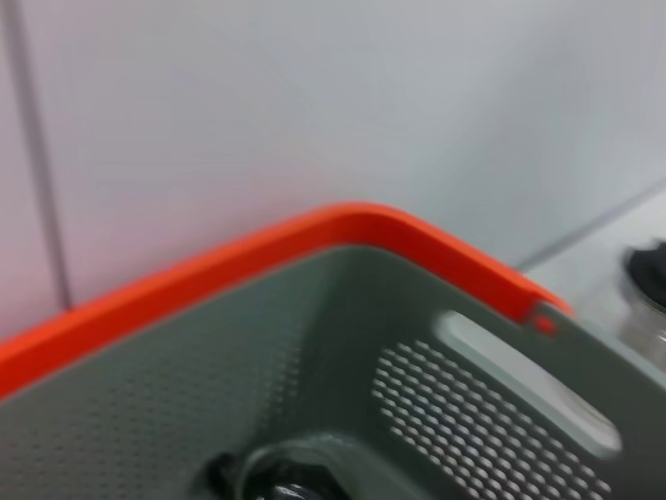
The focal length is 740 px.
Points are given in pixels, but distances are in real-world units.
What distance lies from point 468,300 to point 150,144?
0.187 meters

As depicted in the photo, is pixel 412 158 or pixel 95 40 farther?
pixel 412 158

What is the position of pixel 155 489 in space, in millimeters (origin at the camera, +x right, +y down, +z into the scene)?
(-104, 141, 438)

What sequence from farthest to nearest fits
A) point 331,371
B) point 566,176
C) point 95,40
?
point 566,176 → point 331,371 → point 95,40

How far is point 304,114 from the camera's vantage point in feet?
1.345

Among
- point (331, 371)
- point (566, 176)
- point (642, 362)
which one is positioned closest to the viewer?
point (642, 362)

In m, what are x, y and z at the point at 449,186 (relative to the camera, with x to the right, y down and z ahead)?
(0.085, -0.046, 0.545)

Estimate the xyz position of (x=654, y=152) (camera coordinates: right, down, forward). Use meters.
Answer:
(0.325, -0.099, 0.768)

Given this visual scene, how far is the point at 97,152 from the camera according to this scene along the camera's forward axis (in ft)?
1.111

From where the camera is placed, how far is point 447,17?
0.446 m

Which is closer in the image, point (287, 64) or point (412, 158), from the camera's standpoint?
point (287, 64)

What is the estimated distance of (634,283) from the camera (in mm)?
538

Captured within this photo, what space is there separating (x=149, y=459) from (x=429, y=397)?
0.558 ft

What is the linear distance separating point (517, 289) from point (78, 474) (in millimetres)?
245

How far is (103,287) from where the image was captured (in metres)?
0.385

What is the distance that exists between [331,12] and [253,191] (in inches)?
4.09

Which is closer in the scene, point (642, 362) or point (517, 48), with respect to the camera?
point (642, 362)

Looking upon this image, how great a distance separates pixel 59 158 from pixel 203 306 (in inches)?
3.98

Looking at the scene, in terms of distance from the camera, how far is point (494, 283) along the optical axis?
1.295ft

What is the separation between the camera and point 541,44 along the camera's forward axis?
52.6 cm

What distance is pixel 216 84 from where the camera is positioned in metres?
0.361

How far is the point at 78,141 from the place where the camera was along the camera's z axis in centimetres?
33.0

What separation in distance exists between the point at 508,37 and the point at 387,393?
0.247m
